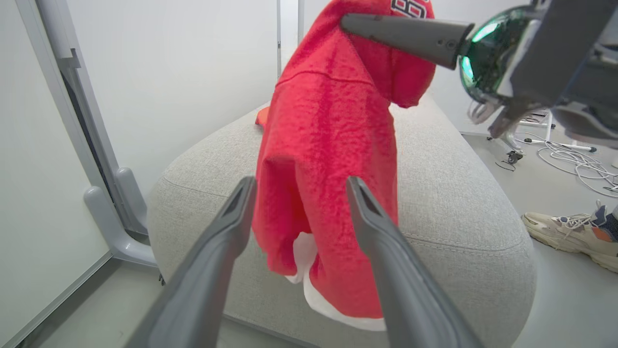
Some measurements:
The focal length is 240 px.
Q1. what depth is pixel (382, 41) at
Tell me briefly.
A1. Maybe 5.8 in.

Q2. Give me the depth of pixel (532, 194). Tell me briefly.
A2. Close to 40.2 in.

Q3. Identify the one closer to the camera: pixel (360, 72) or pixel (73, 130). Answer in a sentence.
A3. Pixel (360, 72) sits closer.

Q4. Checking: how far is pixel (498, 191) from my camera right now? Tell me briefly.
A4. Maybe 12.5 in.

